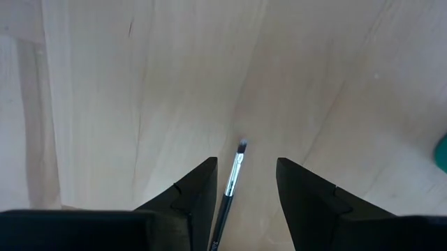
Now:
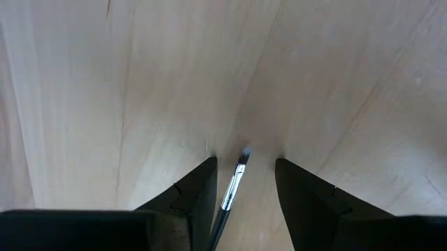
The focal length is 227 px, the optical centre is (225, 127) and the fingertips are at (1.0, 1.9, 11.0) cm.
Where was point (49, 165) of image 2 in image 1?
[76, 165]
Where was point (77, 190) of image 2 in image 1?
[98, 188]
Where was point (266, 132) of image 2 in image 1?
[258, 126]
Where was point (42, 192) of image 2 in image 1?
[68, 191]
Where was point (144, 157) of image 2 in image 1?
[157, 153]
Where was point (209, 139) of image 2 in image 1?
[211, 135]
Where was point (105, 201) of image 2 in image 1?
[122, 197]
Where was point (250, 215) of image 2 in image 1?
[250, 200]
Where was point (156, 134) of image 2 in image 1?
[166, 133]
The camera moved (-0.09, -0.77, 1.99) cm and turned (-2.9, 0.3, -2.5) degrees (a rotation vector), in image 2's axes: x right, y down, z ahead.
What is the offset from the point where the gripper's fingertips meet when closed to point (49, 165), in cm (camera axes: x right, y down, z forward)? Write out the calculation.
In image 1: (76, 165)
Lens distortion: small
Without the rotation = (76, 165) rotated by (2.9, -0.3, 2.5) degrees = (74, 147)
Disparity in x = 74 - 49 = 25 px
Pixels from centre = 74 - 225 = -151 px
Depth = (focal length * move right - pixels from centre * move ahead) / disparity = (227 * (-0.09) - (-151) * 1.99) / 25 = (-20.43 - (-300.49)) / 25 = 280.06 / 25 = 11.2 cm
Right of the camera = (x - centre x) * depth / focal length = (49 - 225) * 11.2 / 227 = -8.7 cm
Down from the camera = (y - centre y) * depth / focal length = (165 - 127) * 11.2 / 227 = 1.9 cm
From the fingertips = (right, down, depth) - fingertips = (-8.7, 1.9, 11.2) - (1.0, 1.9, 11.0) = (-9.7, 0.0, 0.2) cm
Is that point where the fingertips would close? no
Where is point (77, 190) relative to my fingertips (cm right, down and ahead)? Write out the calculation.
In image 1: (98, 188)
Lens distortion: small
Without the rotation = (98, 188) rotated by (2.9, -0.3, 2.5) degrees = (96, 170)
Disparity in y = 170 - 190 = -20 px
Pixels from centre = 170 - 127 = 43 px
Depth = (focal length * move down - pixels from centre * move ahead) / disparity = (227 * (-0.77) - 43 * 1.99) / (-20) = (-174.79 - 85.57) / (-20) = -260.36 / (-20) = 13.0 cm
Right of the camera: about -8.6 cm
Down from the camera: about 3.7 cm
From the fingertips = (right, down, depth) - fingertips = (-8.6, 3.7, 13.0) - (1.0, 1.9, 11.0) = (-9.6, 1.8, 2.0) cm
Is that point where the fingertips would close? no
